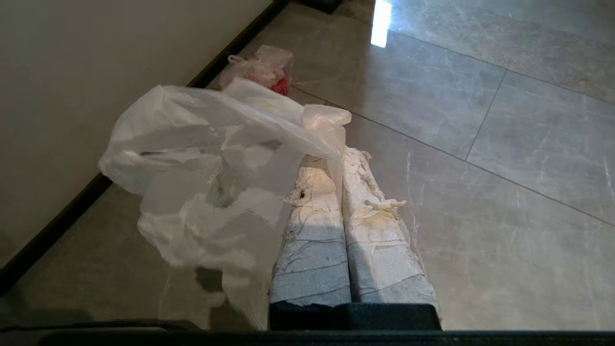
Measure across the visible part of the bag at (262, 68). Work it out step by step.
True size ≈ 17.4 cm
Edges: (228, 65), (290, 71)
Size in pixels = √((290 - 228)² + (71 - 65)²) = 62 px
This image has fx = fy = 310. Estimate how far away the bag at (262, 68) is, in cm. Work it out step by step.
Distance = focal length × true size / size in pixels = 310 × 17.4 / 62 = 87.0 cm
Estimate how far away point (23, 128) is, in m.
0.609
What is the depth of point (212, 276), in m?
0.687
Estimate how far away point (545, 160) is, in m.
0.772
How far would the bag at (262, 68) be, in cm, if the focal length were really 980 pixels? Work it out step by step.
Distance = focal length × true size / size in pixels = 980 × 17.4 / 62 = 275.0 cm
